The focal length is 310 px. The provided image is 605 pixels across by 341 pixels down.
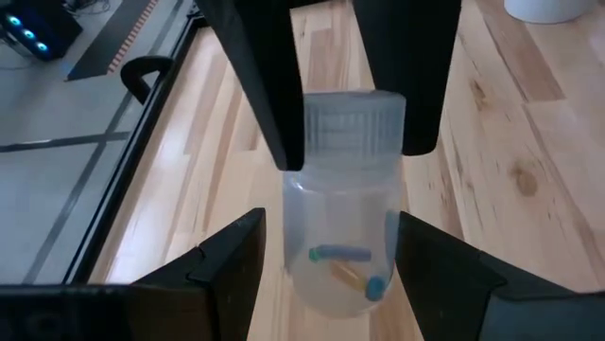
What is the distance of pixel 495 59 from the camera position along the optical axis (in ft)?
1.280

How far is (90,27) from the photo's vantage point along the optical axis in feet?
11.035

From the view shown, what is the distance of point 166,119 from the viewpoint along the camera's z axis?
49.5cm

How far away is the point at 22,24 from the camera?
285.1 cm

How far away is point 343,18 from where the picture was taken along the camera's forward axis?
52.8cm

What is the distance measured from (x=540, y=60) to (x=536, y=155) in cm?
15.0

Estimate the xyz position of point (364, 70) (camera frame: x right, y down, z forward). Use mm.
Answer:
(86, -148, 441)

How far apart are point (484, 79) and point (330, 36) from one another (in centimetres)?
25.0

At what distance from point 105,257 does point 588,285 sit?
48.2 centimetres

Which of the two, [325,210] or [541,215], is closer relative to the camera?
[325,210]

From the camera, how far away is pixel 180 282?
60 millimetres

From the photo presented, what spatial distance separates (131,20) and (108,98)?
3.902ft

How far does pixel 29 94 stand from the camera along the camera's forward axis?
2.890m

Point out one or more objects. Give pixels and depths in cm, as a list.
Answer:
- translucent white pill bottle (342, 227): 7.6 cm

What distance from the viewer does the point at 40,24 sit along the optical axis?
2933 millimetres

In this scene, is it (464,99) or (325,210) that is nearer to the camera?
(325,210)

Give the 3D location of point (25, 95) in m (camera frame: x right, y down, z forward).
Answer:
(-2.662, -0.746, 2.893)
